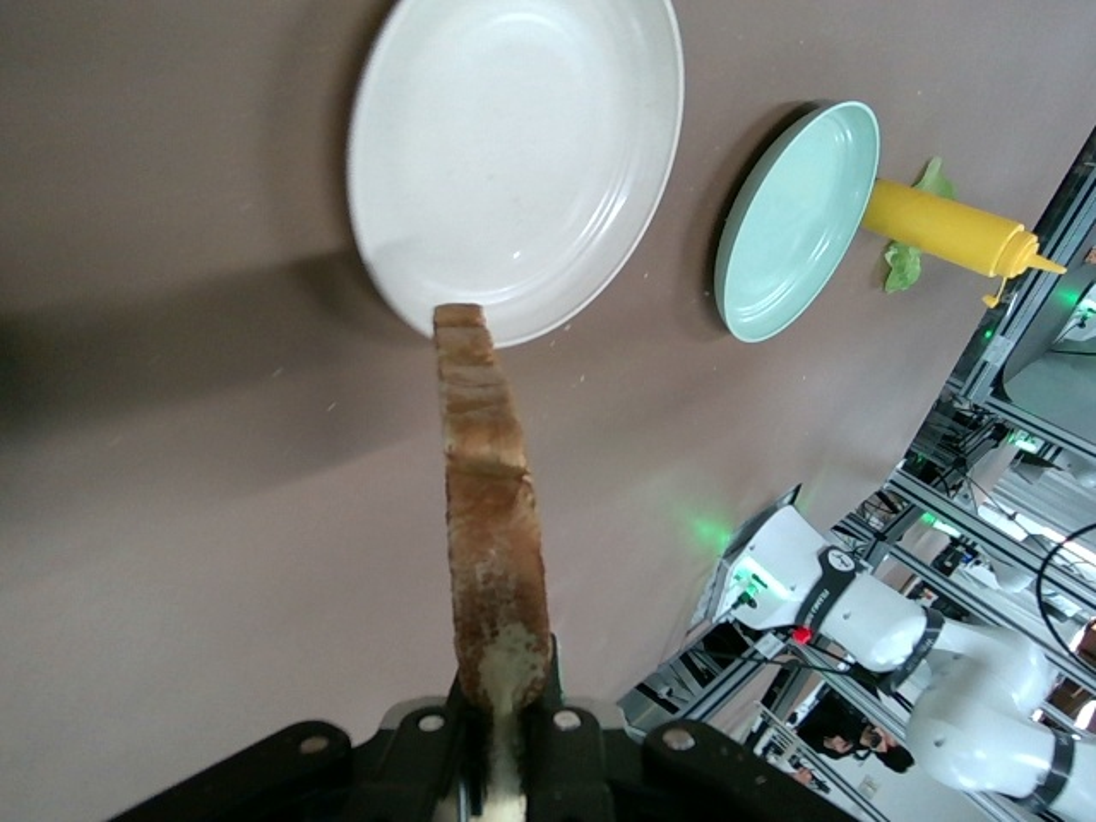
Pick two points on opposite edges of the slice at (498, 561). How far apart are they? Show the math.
Physical size ≈ 1.7 cm
Endpoints: (450, 565), (542, 559)
Size in the image = sqrt((542 - 450)^2 + (565 - 559)^2) = 92 px
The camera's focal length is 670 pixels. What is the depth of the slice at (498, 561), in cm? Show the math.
Distance = focal length * physical size / size in the image = 670 * 1.7 / 92 = 12.4 cm
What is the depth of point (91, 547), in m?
0.298
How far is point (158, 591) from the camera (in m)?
0.334
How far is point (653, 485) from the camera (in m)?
0.671
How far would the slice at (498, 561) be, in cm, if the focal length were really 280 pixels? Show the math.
Distance = focal length * physical size / size in the image = 280 * 1.7 / 92 = 5.2 cm
